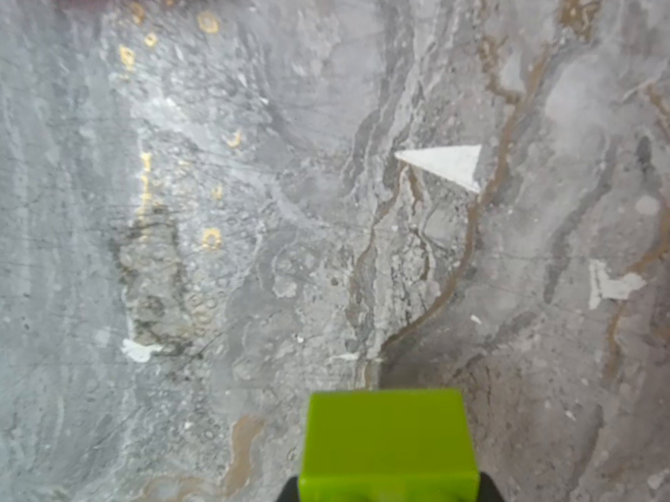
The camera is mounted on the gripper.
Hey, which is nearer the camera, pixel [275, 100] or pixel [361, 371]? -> Pixel [275, 100].
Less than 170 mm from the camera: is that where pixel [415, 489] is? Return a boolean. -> True
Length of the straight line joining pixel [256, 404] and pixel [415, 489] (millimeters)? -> 63 mm.
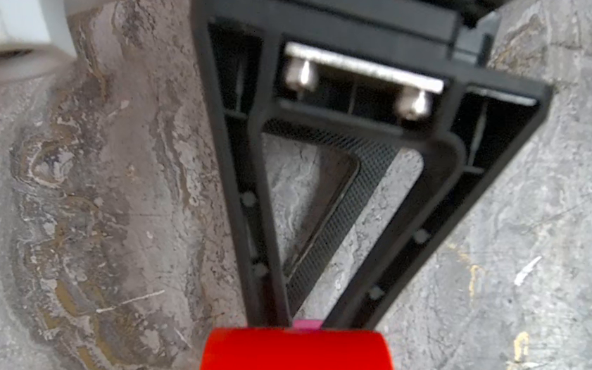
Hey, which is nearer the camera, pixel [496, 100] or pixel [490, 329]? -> Pixel [496, 100].
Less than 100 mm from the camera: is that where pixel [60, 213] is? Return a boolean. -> False
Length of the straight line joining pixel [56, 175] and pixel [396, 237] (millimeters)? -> 139 mm.
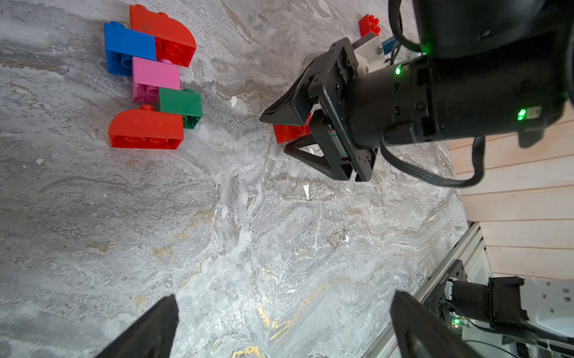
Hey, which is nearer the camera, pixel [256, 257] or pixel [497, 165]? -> Pixel [256, 257].
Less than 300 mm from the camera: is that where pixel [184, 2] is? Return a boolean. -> True
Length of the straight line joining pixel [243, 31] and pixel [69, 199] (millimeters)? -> 228 mm.
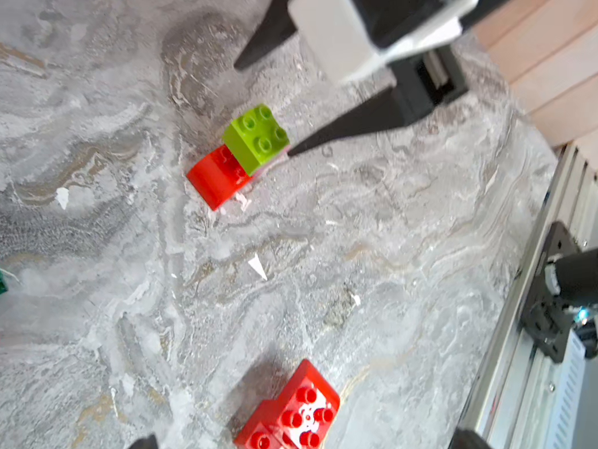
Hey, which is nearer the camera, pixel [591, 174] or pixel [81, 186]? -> Pixel [81, 186].
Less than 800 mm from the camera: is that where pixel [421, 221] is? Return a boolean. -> True
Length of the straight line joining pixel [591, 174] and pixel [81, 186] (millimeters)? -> 783 mm.
